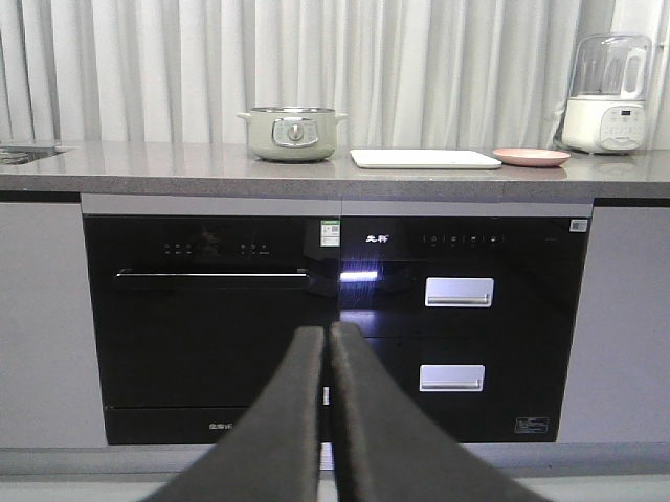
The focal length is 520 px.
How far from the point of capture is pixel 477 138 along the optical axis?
5.916ft

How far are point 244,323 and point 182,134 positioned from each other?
82.0 centimetres

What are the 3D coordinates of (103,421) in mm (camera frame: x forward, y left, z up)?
(1328, 556, -488)

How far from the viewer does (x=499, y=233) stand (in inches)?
48.67

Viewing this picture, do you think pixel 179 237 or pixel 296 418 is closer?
pixel 296 418

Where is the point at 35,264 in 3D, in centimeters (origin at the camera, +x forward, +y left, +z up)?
(119.7, 65.7, -7.9)

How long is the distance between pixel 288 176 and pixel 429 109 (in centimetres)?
78.5

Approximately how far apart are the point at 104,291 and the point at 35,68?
2.976ft

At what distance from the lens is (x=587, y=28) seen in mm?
1722

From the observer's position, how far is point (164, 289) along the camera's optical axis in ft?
4.026

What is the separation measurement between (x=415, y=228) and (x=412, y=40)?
2.541 feet

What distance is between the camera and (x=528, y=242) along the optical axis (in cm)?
124.4

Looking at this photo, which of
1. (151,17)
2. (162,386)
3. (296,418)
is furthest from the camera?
(151,17)

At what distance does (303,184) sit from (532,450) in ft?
3.156

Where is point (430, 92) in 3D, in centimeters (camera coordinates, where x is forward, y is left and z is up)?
(176.6, -36.6, 46.4)

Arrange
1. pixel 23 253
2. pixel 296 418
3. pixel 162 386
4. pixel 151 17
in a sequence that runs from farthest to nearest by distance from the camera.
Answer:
pixel 151 17 > pixel 162 386 > pixel 23 253 > pixel 296 418

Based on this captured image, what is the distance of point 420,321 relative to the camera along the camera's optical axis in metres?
1.295

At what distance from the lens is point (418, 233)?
4.033 feet

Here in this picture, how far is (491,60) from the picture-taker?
1716 mm

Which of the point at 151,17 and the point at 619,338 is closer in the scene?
the point at 619,338

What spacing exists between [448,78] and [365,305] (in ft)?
2.941

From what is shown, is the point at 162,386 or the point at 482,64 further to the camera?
the point at 482,64

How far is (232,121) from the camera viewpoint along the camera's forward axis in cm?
176.1
